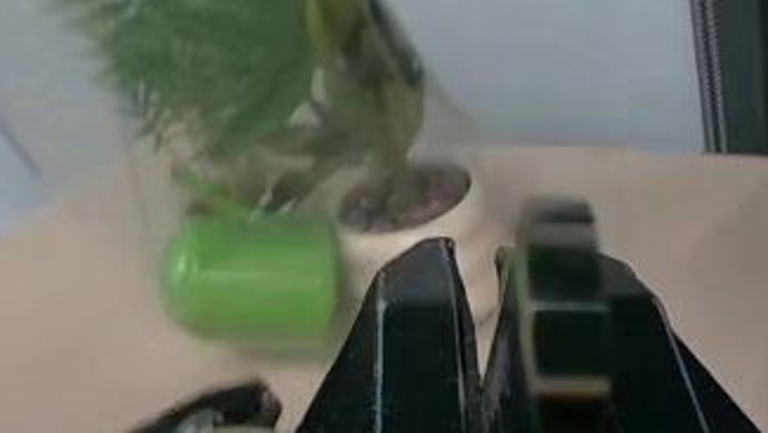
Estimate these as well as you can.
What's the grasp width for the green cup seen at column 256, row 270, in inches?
3.6 in
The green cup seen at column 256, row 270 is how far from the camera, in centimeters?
47.3 cm
